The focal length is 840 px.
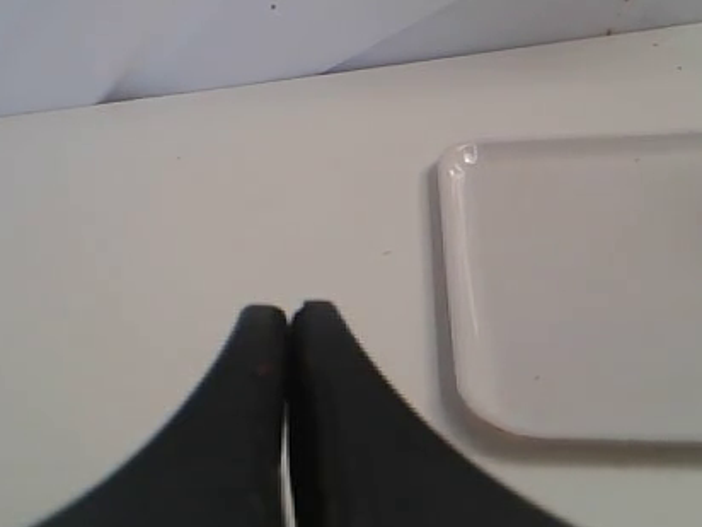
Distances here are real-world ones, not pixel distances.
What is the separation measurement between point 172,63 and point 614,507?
0.491 m

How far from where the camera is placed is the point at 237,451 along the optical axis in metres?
0.082

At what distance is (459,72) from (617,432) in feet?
1.261

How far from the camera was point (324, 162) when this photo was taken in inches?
22.71

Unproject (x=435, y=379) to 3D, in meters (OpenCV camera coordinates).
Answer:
(0.038, 0.053, 0.400)

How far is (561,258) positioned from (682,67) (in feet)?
0.886

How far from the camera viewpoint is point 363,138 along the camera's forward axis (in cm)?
60.2

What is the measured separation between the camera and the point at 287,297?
18.02 inches

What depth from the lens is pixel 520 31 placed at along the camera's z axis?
27.59 inches

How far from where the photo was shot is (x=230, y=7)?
654 mm

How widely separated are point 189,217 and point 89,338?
11.9cm

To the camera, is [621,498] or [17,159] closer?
[621,498]

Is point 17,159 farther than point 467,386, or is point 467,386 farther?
point 17,159

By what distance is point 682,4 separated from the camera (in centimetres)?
70.8

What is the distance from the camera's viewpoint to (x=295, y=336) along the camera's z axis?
11.4cm

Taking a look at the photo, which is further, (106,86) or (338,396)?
(106,86)

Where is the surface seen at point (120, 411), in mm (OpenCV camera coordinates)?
(-109, 70, 399)

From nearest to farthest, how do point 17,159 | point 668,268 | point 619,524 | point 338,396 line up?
point 338,396 → point 619,524 → point 668,268 → point 17,159

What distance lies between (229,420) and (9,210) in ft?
1.734

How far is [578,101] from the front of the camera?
0.618m

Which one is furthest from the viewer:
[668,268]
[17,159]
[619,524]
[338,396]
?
[17,159]

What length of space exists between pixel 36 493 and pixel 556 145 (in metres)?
0.375

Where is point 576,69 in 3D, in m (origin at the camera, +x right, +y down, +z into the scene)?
(0.176, -0.152, 0.662)
